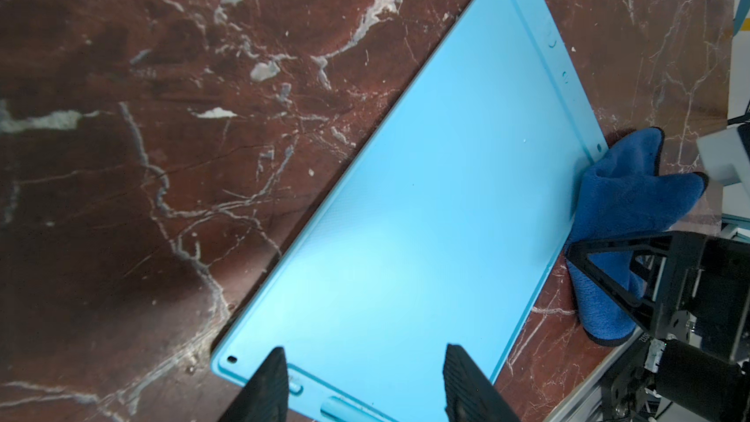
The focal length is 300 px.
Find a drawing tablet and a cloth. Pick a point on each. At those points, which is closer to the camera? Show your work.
Drawing tablet: pixel (424, 211), depth ~ 18.2 cm
Cloth: pixel (621, 201), depth ~ 23.6 cm
Depths: 18.2 < 23.6
Closer: drawing tablet
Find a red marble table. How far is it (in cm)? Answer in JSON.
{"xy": [80, 156], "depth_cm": 10.8}
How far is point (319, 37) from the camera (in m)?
0.143
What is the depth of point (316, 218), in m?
0.151
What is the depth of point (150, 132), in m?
0.116
